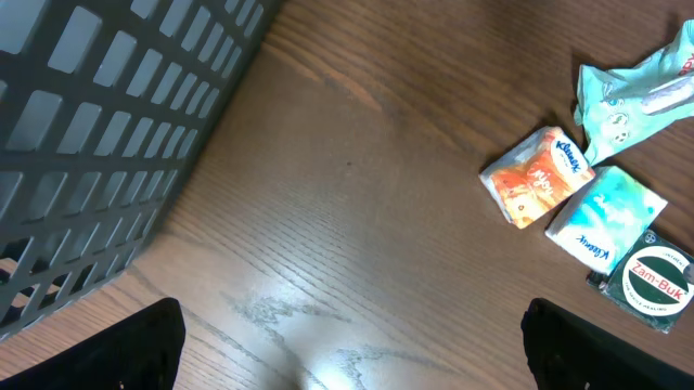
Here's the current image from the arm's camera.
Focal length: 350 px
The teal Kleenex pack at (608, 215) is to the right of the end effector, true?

Yep

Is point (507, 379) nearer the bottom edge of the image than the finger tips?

Yep

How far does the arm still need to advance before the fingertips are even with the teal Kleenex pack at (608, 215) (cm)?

16.8 centimeters

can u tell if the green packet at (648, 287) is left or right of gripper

Right

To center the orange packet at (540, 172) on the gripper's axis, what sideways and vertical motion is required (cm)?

14.9 centimeters to the right; 3.1 centimeters down

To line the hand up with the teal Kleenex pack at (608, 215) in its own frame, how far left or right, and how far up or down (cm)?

20.3 centimeters to the right; 6.1 centimeters down

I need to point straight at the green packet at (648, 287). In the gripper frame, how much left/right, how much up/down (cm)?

23.9 centimeters to the right; 11.5 centimeters down

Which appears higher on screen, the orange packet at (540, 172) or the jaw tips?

The orange packet at (540, 172)

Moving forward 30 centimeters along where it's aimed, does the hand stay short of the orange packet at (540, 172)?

Nope

